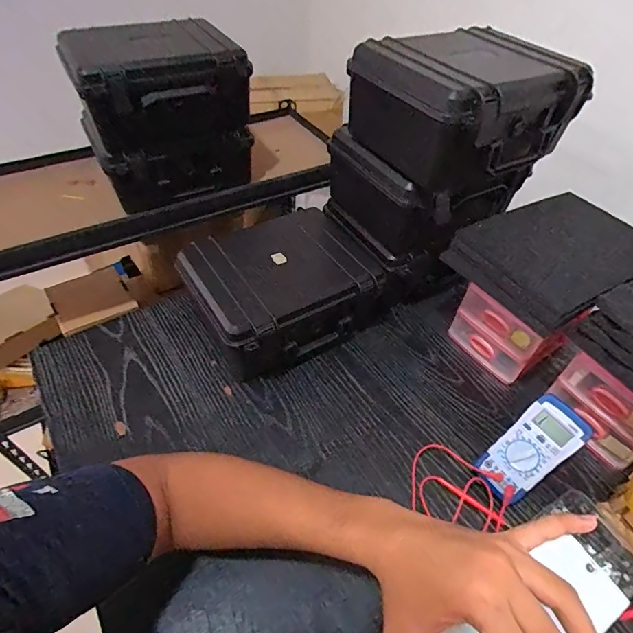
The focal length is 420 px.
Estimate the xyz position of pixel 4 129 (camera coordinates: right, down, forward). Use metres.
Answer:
(-0.557, -0.334, 0.749)

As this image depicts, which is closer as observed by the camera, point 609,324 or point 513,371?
point 609,324

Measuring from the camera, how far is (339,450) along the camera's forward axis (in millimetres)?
579

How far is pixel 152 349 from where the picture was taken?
0.672m

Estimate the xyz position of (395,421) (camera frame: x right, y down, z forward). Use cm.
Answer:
(11.6, 15.5, 61.5)

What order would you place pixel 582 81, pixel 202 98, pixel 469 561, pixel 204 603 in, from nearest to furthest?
pixel 469 561 < pixel 204 603 < pixel 582 81 < pixel 202 98

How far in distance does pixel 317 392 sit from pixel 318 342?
0.078 m

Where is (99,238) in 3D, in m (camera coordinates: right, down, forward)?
(-0.374, -0.135, 0.725)

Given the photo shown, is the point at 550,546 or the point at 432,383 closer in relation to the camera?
the point at 550,546

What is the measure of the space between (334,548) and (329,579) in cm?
16.3

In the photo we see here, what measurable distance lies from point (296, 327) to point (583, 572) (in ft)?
1.397

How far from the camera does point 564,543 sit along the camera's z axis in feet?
1.034

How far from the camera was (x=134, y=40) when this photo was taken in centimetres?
74.6

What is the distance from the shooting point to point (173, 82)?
659 mm

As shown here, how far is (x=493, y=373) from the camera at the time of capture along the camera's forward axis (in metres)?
0.672

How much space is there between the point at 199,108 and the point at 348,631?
775mm

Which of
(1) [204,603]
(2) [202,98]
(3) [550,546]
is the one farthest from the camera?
(2) [202,98]

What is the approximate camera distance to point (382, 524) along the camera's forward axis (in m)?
0.330

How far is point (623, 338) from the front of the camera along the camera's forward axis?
457 millimetres

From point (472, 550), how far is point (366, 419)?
32.8cm

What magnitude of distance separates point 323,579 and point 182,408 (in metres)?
0.297

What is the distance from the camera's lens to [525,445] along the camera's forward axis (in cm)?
52.1

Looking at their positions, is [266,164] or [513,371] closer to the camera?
[513,371]
